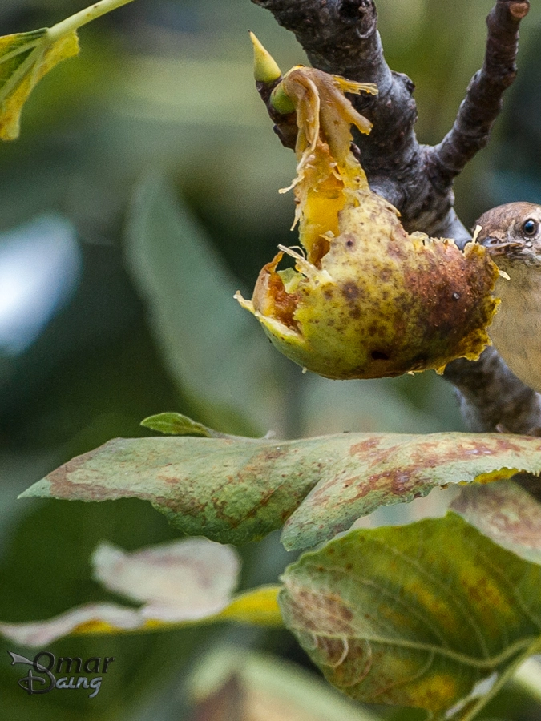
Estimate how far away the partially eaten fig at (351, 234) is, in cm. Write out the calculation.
Endpoints: (366, 83), (366, 379)
Actual size: about 7.2 cm
Apparent size = 379 - 83 = 296 px
Focal length: about 19910 px
Depth = focal length * actual size / apparent size = 19910 * 7.2 / 296 = 484.3 cm
